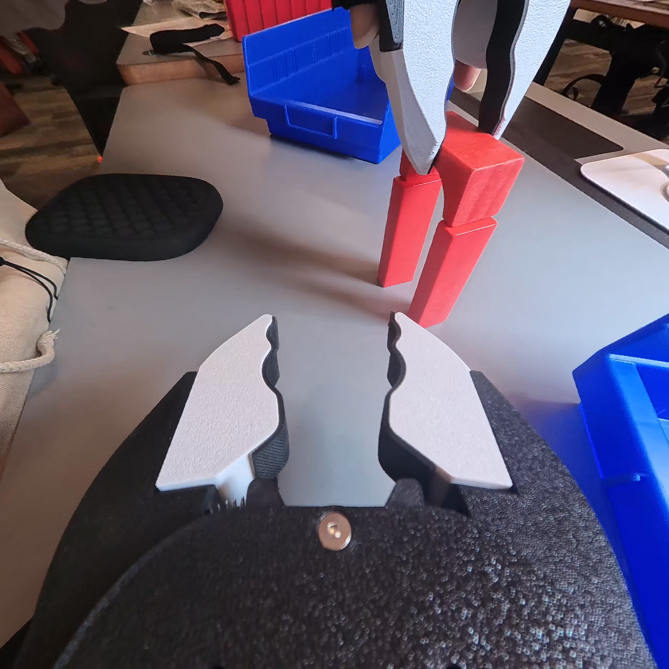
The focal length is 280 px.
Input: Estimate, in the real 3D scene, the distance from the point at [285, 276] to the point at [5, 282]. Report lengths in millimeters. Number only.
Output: 196
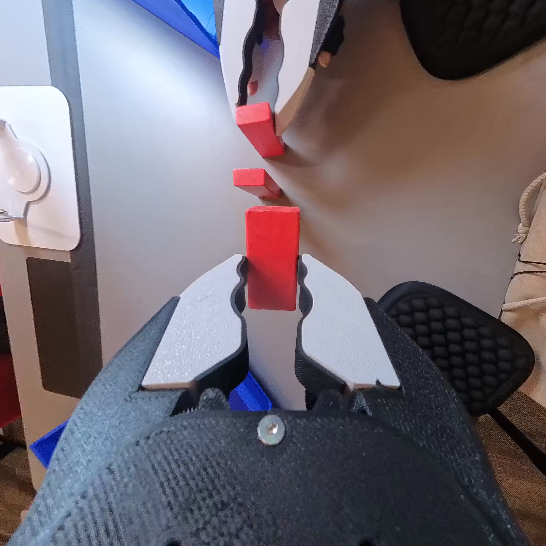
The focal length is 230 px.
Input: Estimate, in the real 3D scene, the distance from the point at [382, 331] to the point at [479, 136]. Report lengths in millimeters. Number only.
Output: 296
